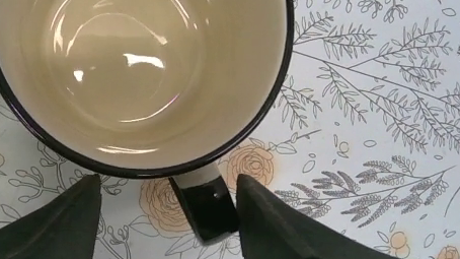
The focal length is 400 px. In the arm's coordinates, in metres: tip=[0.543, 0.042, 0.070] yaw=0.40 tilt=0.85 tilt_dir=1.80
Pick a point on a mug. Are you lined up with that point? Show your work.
Mug: at (136, 1)
Where the gripper would land if lowered straight down: (167, 183)
Offset right in the picture ~ -0.011 m
Offset up in the picture ~ 0.070 m
Picture right, in the arm's axes = (cos(yaw), sin(yaw)) = (cos(0.40), sin(0.40)) = (0.921, 0.389)
Picture up, in the arm's axes = (-sin(yaw), cos(yaw)) = (-0.389, 0.921)
Move = offset right * picture right + offset up * picture up = -0.011 * (0.921, 0.389) + 0.070 * (-0.389, 0.921) = (-0.037, 0.060) m
Goal = tip + move = (0.543, 0.042) + (-0.037, 0.060) = (0.506, 0.102) m
Distance to move = sqrt((-0.037)**2 + 0.060**2) = 0.070 m
Lined up (within 0.02 m)? 0.070 >= 0.02, so no
